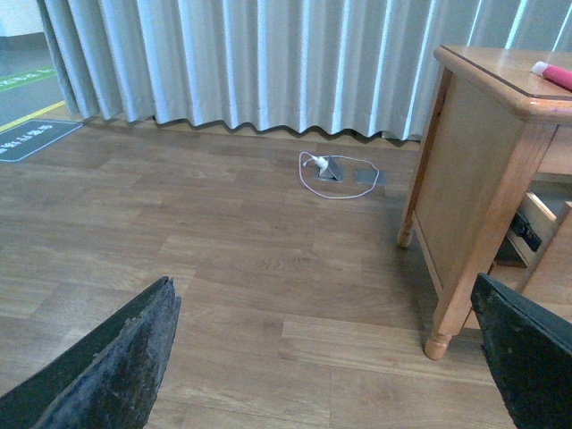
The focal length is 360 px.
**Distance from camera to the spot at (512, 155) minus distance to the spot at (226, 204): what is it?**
-0.741 m

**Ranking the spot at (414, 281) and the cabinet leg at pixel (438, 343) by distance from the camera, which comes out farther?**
the spot at (414, 281)

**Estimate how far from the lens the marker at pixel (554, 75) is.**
0.460 m

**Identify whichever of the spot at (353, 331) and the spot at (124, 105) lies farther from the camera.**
the spot at (124, 105)

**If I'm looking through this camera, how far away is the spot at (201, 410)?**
0.618 m

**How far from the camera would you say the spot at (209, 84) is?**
1.654 m

